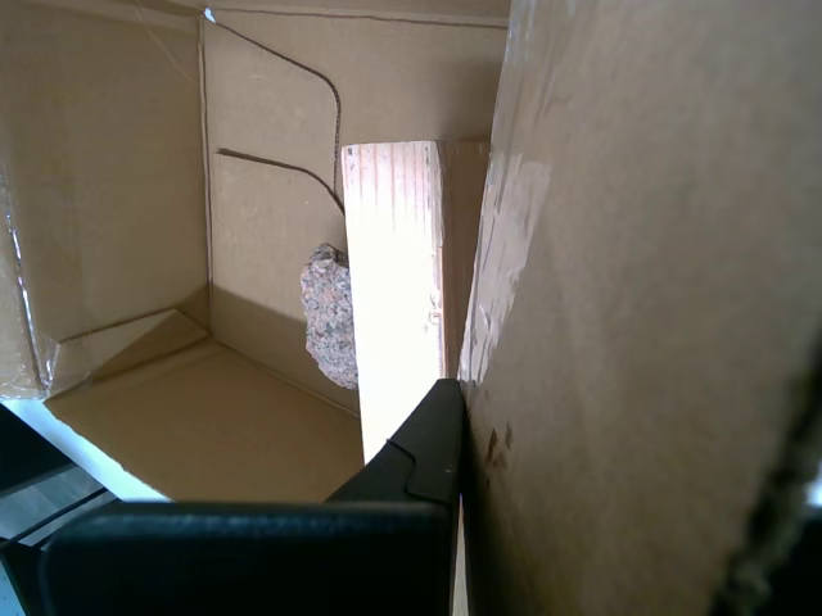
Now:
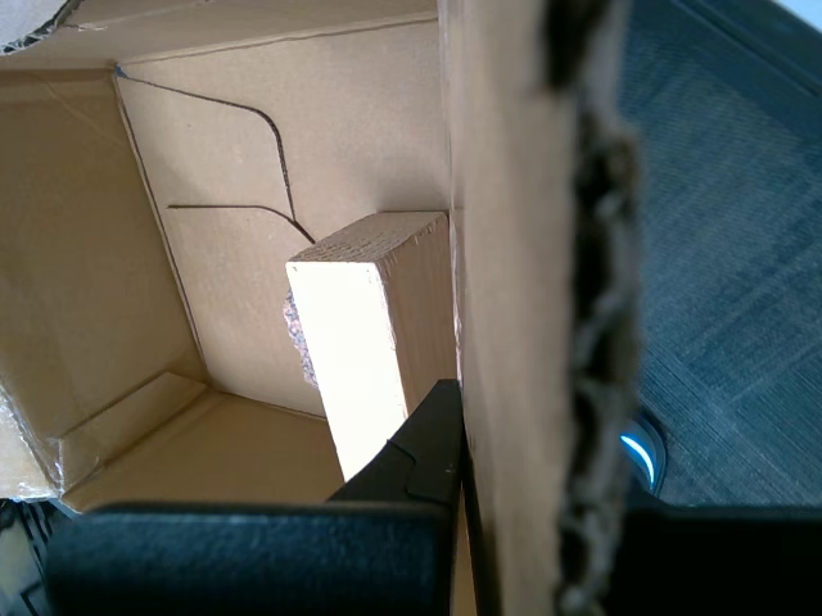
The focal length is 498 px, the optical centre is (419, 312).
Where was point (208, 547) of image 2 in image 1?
on the gripper
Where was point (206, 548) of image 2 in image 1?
on the gripper
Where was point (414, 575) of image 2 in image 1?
on the gripper
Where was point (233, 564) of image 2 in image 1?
on the gripper
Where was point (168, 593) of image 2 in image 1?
on the gripper
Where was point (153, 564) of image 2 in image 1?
on the gripper
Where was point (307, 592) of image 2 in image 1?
on the gripper
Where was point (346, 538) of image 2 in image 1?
on the gripper
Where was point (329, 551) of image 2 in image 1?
on the gripper
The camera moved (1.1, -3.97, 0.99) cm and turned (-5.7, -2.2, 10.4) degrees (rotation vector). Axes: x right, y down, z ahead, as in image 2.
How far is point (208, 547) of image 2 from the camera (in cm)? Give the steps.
Match in image 1: it moves with the camera, so can't triangulate
Depth ≈ 3.3 cm
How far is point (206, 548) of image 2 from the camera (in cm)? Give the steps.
Match in image 1: it moves with the camera, so can't triangulate
Depth ≈ 3.3 cm
